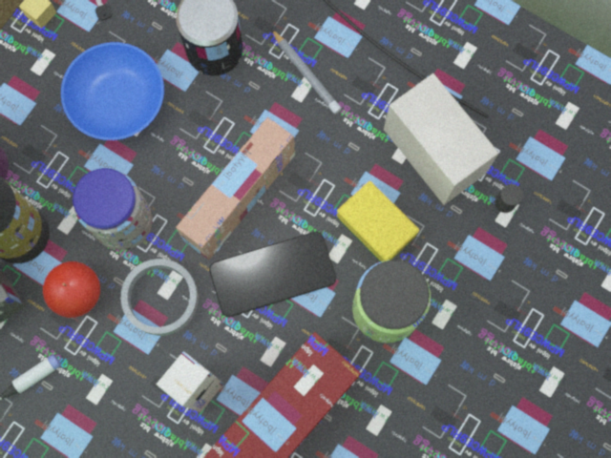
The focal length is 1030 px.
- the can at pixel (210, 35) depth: 122 cm
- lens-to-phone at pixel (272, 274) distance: 126 cm
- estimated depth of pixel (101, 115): 131 cm
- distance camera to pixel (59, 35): 134 cm
